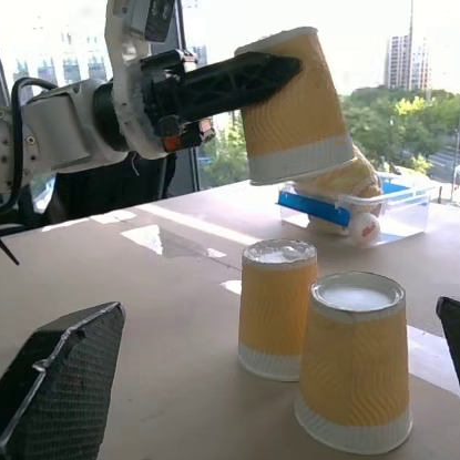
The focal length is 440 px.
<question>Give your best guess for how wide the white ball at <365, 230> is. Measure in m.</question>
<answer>approx. 0.036 m</answer>
